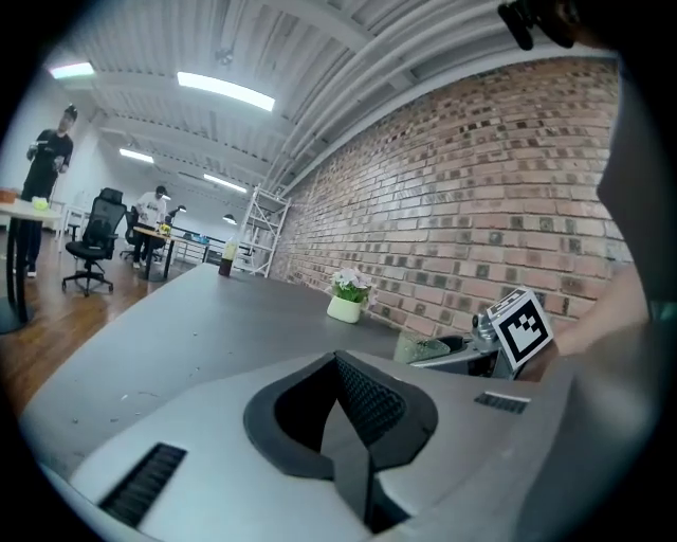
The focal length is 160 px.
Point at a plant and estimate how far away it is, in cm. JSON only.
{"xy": [351, 285], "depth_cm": 57.3}
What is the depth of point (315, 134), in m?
1.767
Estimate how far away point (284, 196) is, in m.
3.564
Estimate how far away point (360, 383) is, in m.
0.071
